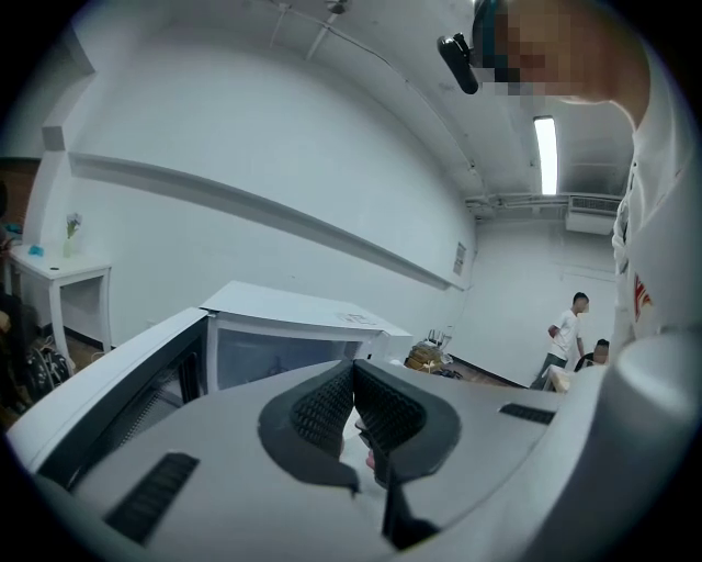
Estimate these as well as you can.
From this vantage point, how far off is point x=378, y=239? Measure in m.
1.587 m
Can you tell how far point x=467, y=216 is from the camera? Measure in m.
2.705 m
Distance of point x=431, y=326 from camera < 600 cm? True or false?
true
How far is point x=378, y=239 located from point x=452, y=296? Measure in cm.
238.2 cm
